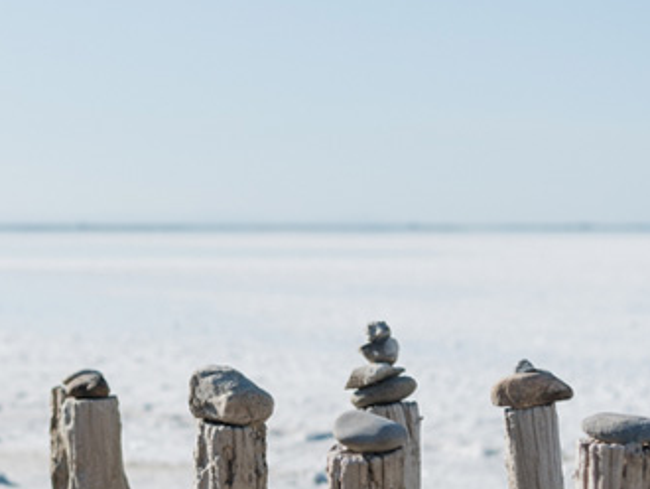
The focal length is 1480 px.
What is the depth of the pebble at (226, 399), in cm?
514.8
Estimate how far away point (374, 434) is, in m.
4.676
